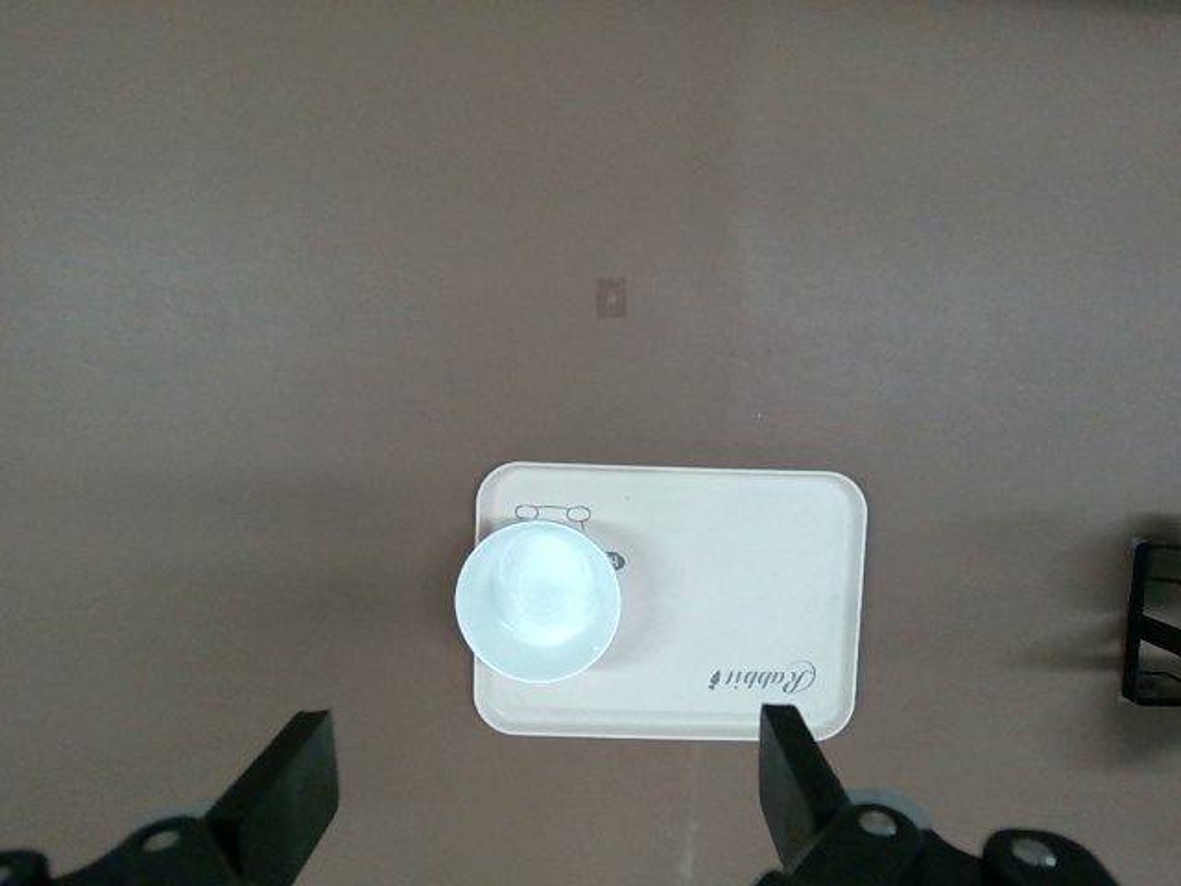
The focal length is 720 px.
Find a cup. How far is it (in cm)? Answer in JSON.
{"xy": [539, 586], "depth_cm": 55.3}
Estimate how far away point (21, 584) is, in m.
0.57
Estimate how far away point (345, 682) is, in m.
0.58
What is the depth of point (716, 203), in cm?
54.6
